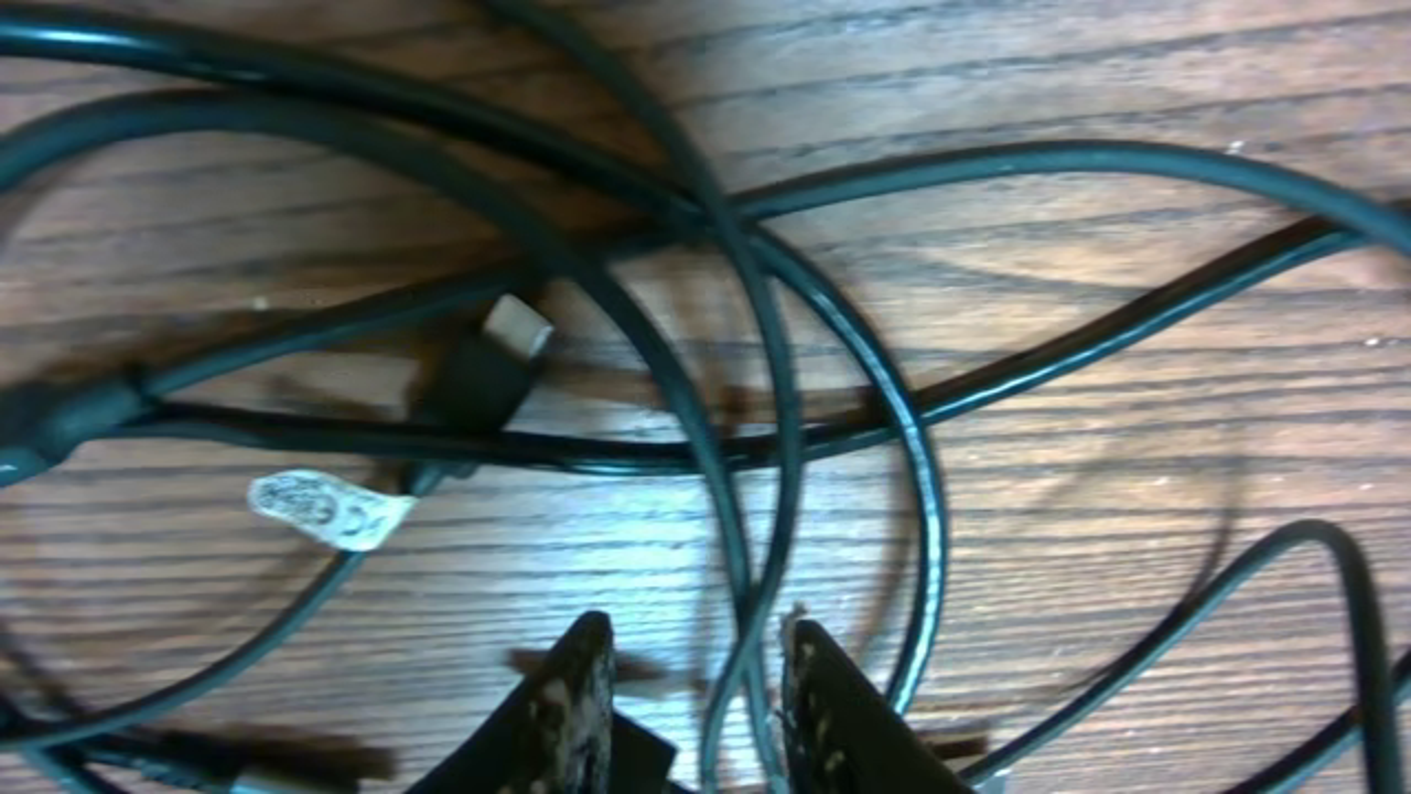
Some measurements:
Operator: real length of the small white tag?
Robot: around 2.0 centimetres
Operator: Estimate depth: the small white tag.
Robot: around 9.8 centimetres
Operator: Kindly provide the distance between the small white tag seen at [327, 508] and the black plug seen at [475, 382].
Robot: around 2.7 centimetres
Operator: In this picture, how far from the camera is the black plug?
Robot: around 9.9 centimetres
